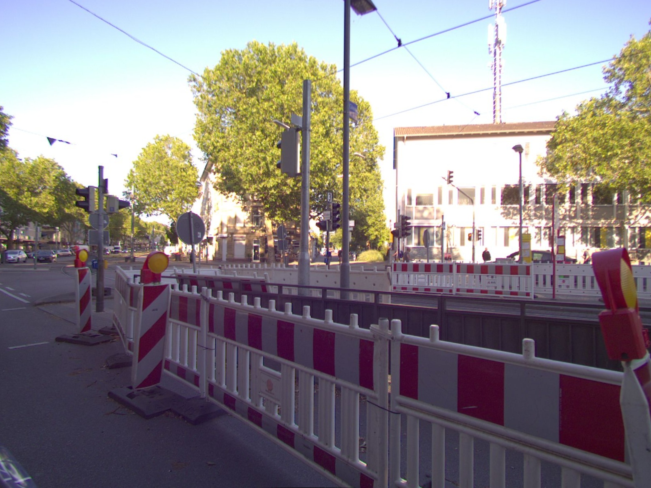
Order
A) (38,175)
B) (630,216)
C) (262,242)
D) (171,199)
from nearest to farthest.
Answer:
(630,216) → (262,242) → (171,199) → (38,175)

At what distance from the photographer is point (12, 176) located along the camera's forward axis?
60.8 meters

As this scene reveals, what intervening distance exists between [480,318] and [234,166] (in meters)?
29.5

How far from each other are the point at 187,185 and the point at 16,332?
53.1 metres

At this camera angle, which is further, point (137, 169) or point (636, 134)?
point (137, 169)

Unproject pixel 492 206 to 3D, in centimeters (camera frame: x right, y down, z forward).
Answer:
(1514, -332, 3750)

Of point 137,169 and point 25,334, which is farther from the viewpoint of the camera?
point 137,169

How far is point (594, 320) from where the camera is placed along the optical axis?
912cm

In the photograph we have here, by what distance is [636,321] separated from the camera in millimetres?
9031

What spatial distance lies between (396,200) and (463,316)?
117 ft

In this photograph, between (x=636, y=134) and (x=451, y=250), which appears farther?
(x=451, y=250)

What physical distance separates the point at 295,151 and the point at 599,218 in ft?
128

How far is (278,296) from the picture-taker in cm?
513

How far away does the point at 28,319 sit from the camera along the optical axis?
8.42 meters

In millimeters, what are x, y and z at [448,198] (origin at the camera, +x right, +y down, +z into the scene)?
(11364, -4103, 38074)

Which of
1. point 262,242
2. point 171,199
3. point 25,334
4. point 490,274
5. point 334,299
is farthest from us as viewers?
point 171,199

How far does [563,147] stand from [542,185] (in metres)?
7.66

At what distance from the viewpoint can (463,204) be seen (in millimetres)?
40583

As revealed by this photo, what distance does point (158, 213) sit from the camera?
6316cm

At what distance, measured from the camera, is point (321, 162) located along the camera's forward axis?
1375 inches

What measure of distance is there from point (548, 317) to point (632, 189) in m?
27.2

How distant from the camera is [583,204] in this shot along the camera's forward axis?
36.4 m

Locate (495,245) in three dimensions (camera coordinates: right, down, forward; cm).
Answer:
(1557, 12, 3784)
